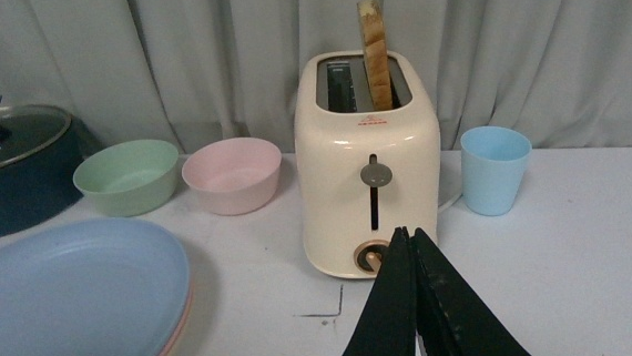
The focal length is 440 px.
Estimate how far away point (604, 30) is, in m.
0.53
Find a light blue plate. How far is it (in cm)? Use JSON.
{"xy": [94, 290], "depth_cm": 42.4}
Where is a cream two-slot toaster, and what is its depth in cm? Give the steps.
Position in the image: (368, 162)
Endpoints: (297, 164), (439, 164)
Apparent size = 439 − 297 = 142 px
Physical size ≈ 12.3 cm
Distance = focal length × physical size ÷ apparent size = 440 × 12.3 ÷ 142 = 38.1 cm
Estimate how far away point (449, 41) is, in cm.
53.6
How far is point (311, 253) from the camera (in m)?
0.43
